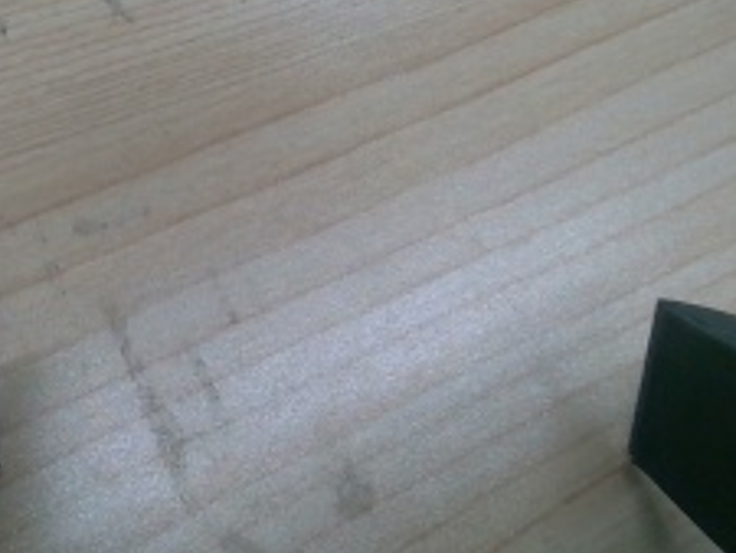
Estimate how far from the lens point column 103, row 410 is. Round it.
Roughly 10 centimeters.

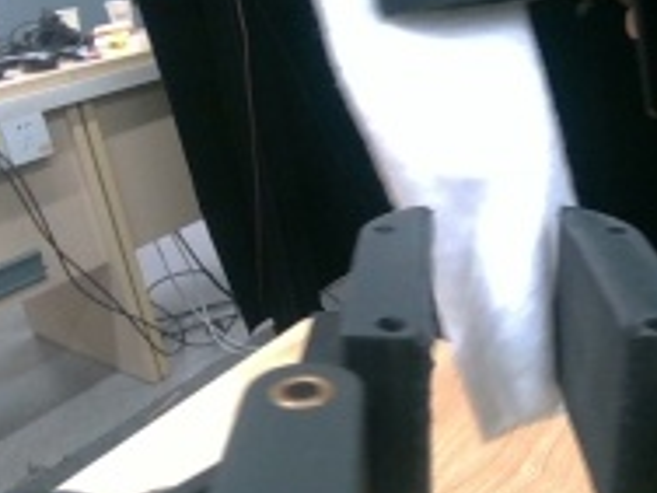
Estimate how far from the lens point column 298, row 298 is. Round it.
Roughly 144 centimeters.

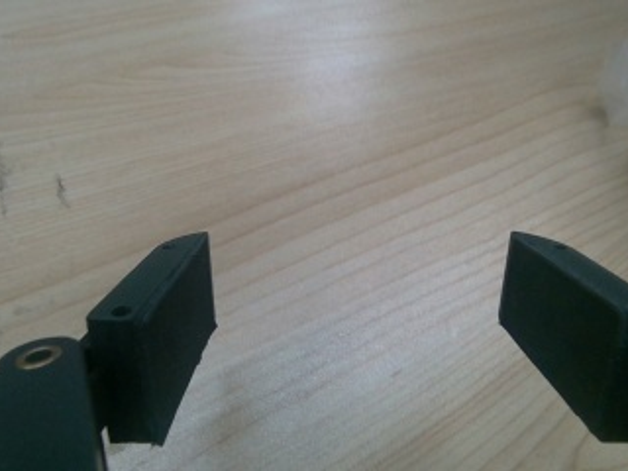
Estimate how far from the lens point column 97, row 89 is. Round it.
Roughly 20 centimeters.

